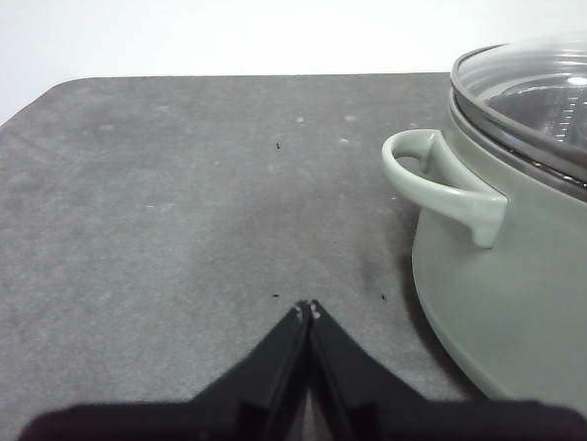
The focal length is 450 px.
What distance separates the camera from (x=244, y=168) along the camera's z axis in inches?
18.43

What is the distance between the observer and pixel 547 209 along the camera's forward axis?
0.542 ft

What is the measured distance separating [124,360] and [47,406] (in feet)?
0.142

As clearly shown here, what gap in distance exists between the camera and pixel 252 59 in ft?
2.426

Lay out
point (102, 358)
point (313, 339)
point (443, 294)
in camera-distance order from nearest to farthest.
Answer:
point (313, 339) < point (443, 294) < point (102, 358)

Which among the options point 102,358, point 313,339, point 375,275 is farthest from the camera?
point 375,275

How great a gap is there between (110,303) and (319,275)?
14.3 cm

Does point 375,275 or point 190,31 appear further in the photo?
point 190,31

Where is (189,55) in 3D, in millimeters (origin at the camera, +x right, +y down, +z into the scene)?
(-166, -264, 730)

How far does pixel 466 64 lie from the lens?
256 mm

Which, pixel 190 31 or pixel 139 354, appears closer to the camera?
pixel 139 354

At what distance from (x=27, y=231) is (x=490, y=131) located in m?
0.360

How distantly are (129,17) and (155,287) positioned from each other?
21.28 inches

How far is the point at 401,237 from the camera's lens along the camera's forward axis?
361mm

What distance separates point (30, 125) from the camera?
0.573m

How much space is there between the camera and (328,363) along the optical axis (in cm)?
9.2

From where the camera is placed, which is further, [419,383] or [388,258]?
[388,258]

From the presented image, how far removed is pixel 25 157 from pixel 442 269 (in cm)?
46.1

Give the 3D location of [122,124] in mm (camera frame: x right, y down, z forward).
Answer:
(-214, -120, 572)

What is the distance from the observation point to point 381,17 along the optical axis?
28.07 inches

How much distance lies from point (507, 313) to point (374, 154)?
0.320 meters

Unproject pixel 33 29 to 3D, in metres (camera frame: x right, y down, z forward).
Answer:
(-0.393, -0.289, 0.695)

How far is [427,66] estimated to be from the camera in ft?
2.493
